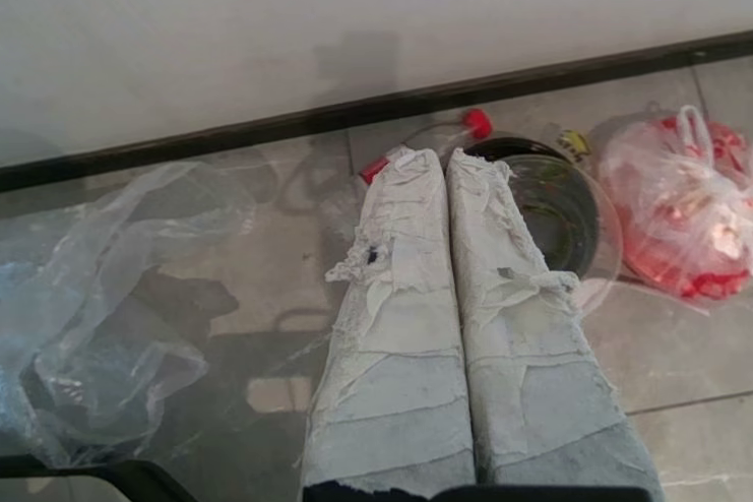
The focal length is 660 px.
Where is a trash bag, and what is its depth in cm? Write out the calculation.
Position in the image: (719, 196)
Opposite edges: (674, 116), (749, 282)
Apparent size = sqrt((749 - 674)^2 + (282 - 116)^2) = 182 px
Physical size: about 17.6 cm
Distance from the camera = focal length * physical size / apparent size = 660 * 17.6 / 182 = 63.8 cm
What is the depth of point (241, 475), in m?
0.676
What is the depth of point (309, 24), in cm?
56.6
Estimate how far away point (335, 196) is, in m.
0.743
